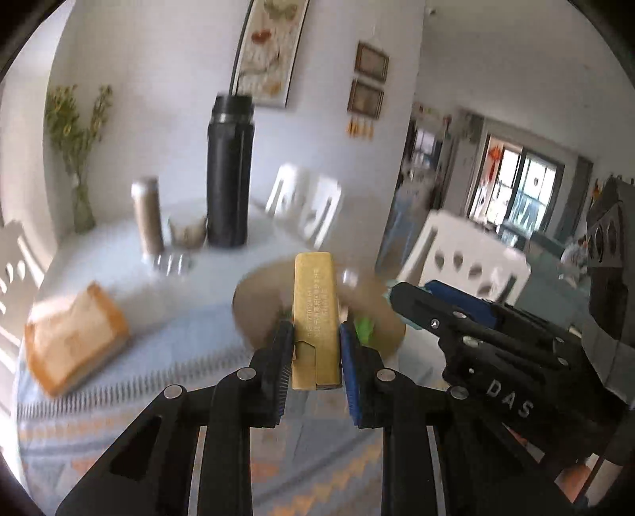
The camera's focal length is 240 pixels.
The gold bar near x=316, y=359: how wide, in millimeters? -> 23
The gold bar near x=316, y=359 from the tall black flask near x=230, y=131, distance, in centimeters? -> 51.1
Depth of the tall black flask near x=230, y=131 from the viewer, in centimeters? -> 45.0
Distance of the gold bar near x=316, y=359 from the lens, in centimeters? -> 10.9
